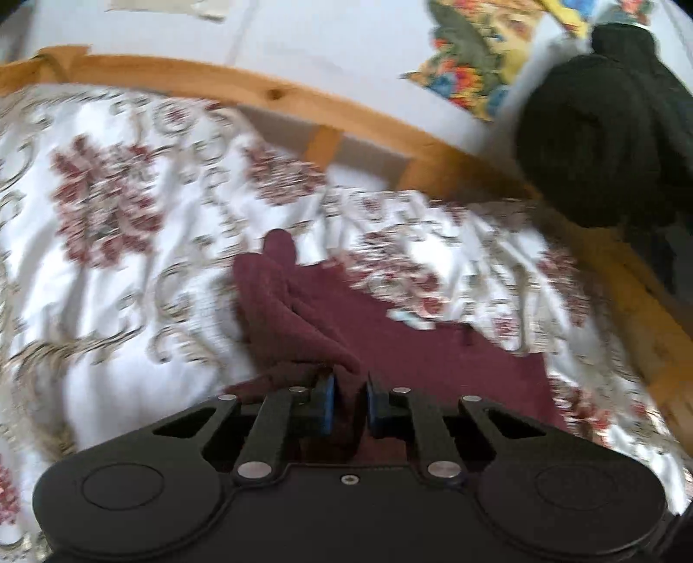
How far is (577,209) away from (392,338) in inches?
14.81

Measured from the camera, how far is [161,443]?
64 millimetres

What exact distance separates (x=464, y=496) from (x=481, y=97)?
2.404ft

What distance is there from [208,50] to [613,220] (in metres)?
0.750

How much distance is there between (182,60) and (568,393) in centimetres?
75.0

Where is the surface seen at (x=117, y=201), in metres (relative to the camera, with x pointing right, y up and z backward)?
(-0.246, 0.103, -0.267)

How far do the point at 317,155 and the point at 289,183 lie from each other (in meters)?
0.095

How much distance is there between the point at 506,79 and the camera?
526 mm

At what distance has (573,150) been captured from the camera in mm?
345

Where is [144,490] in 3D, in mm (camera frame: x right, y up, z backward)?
(-41, -38, -46)

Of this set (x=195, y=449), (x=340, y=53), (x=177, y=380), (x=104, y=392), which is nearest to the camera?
(x=195, y=449)

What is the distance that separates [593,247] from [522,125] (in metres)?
0.327

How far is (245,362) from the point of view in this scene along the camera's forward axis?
26.1cm

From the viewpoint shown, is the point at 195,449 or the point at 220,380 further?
the point at 220,380

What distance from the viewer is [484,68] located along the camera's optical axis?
0.509 m

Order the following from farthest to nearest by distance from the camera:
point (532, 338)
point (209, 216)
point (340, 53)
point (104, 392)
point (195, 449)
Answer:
point (340, 53)
point (532, 338)
point (209, 216)
point (104, 392)
point (195, 449)

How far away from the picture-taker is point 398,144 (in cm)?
53.4

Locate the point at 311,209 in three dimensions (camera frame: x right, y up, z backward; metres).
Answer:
(-0.054, 0.123, -0.437)

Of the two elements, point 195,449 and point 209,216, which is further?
point 209,216

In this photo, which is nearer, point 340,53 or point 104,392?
point 104,392

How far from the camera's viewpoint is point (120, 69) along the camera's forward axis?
0.323 metres

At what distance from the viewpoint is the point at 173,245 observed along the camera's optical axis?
30.5cm

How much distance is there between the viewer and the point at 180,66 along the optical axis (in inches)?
14.31
